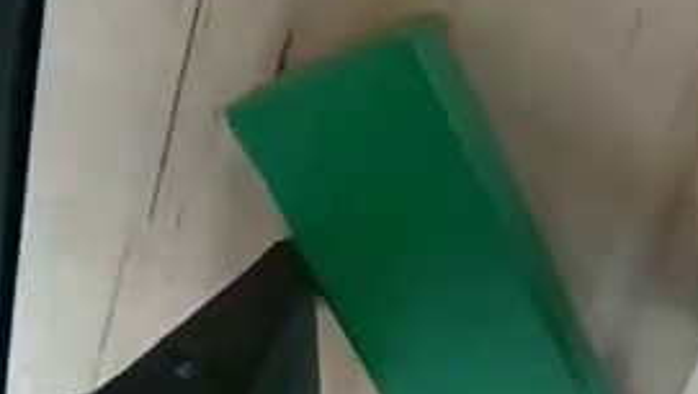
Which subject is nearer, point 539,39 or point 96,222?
point 539,39

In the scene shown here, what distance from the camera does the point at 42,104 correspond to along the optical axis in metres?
0.107

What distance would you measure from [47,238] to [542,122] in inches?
2.52

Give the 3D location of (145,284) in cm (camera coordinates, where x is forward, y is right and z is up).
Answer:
(11.3, -2.5, -1.1)

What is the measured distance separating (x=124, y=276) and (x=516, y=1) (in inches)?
2.39

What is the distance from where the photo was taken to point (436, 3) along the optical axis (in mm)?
90

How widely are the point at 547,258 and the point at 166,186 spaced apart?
0.153ft

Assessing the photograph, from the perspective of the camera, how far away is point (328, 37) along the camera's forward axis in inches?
3.73

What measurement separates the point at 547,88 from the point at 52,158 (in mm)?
61

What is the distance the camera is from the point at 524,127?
0.093 metres

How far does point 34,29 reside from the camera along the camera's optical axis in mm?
104

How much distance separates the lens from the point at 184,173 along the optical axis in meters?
0.106

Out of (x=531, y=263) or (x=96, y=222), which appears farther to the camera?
(x=96, y=222)

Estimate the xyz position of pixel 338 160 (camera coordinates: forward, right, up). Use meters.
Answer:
(0.084, -0.001, 0.004)

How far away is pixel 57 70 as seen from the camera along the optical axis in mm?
105

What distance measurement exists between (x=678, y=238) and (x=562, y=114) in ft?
0.066

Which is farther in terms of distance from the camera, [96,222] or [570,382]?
[96,222]

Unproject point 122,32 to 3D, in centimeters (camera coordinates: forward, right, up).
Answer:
(10.1, -2.5, 1.9)

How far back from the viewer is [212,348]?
75 millimetres

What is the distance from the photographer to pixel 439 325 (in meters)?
0.089

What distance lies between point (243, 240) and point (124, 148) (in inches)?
0.70
